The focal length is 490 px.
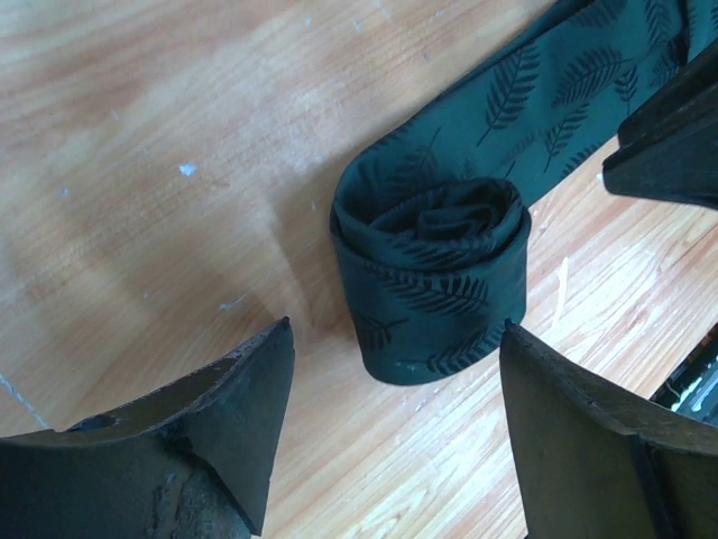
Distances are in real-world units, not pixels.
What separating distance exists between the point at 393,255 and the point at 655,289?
0.623ft

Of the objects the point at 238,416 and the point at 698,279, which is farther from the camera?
the point at 698,279

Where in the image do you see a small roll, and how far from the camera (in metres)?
[434, 275], 0.128 metres

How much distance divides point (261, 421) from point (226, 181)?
66 mm

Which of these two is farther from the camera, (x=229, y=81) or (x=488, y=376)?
(x=488, y=376)

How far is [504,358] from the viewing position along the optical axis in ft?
0.450

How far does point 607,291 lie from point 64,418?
0.221m

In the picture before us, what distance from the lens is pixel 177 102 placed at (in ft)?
0.422

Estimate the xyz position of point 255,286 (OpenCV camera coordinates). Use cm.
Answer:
(-3.1, 0.5, 14.9)

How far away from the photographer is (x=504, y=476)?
8.81 inches

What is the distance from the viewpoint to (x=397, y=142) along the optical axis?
153 millimetres

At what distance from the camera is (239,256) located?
0.145 m

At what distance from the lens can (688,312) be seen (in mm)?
266

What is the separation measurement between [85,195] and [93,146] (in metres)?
0.012

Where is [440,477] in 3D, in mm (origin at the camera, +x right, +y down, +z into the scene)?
(35, 89, 204)

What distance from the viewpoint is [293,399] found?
0.164 m

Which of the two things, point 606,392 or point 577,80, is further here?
point 577,80

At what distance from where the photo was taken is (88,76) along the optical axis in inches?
4.69
